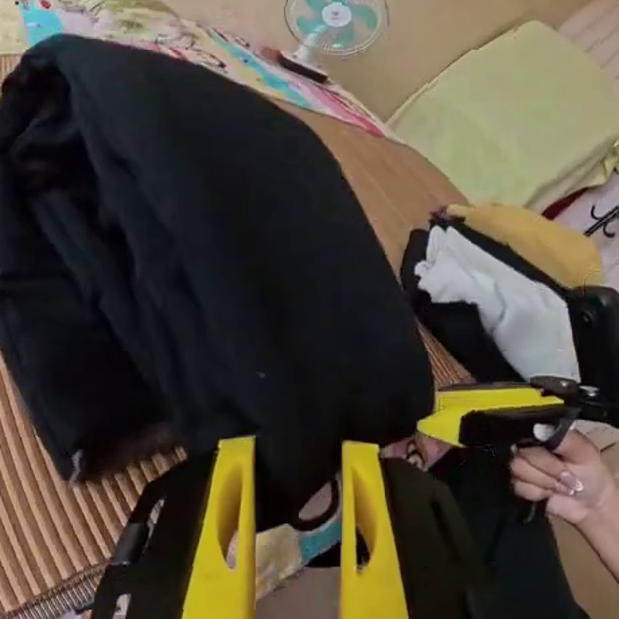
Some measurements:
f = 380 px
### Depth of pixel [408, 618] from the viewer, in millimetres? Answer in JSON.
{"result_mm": 54}

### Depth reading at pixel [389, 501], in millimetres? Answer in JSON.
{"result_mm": 87}

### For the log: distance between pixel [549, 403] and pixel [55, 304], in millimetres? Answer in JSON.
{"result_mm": 287}

